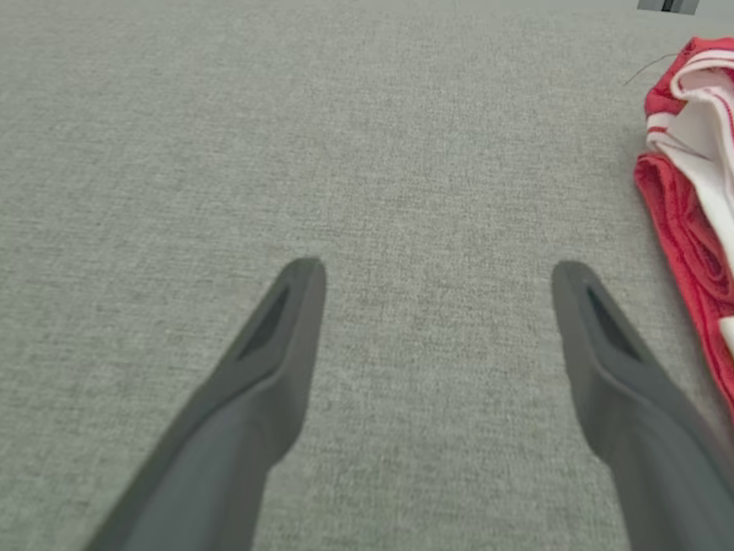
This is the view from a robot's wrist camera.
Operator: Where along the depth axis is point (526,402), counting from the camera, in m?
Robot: Approximately 0.155 m.
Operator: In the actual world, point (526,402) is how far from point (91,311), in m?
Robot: Approximately 0.123 m.
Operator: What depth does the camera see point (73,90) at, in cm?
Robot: Approximately 27.2 cm.
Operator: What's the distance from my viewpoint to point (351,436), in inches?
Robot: Approximately 6.0 in.
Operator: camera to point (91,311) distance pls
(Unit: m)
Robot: Approximately 0.182 m.
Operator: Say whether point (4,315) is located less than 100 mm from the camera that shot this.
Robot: No.
